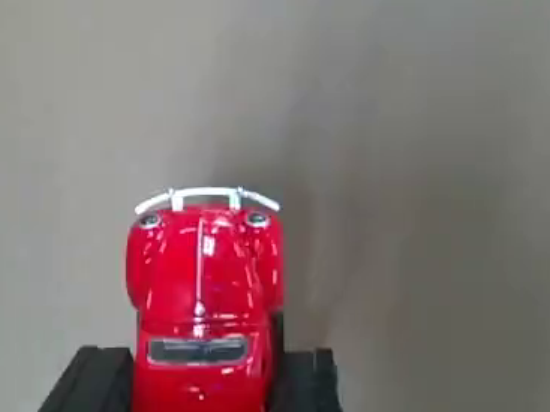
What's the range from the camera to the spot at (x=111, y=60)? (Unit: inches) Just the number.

9.7

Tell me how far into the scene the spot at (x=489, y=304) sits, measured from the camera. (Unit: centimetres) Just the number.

25.1

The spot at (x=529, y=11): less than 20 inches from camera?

yes

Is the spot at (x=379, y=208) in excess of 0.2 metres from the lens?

yes

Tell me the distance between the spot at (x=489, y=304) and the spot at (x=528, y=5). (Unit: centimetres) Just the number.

12.7

